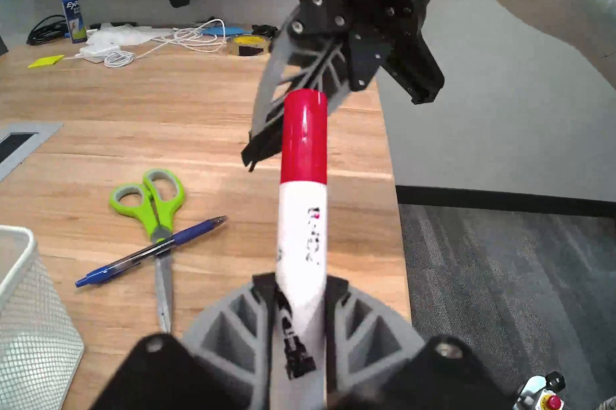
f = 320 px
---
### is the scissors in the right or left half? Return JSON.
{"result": "left"}

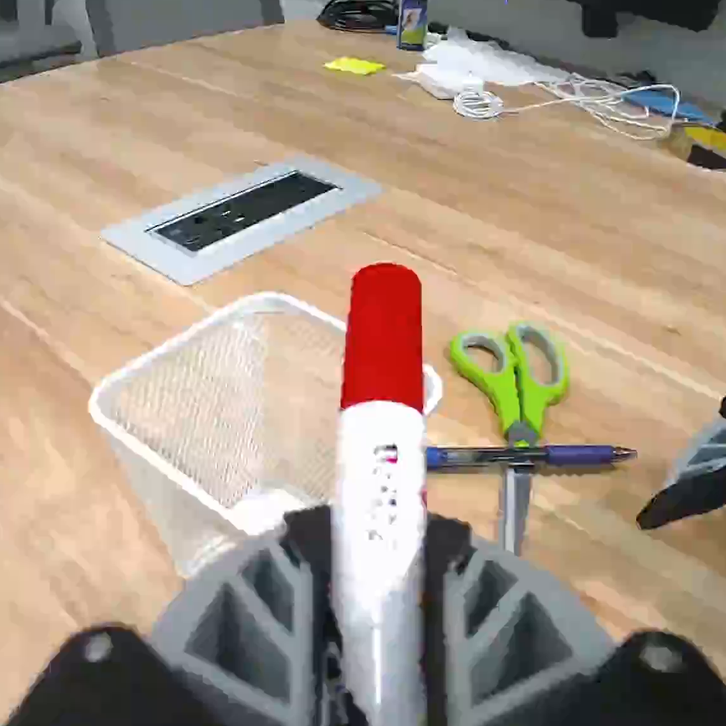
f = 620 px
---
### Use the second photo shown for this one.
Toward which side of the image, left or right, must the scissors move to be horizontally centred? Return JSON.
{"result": "left"}

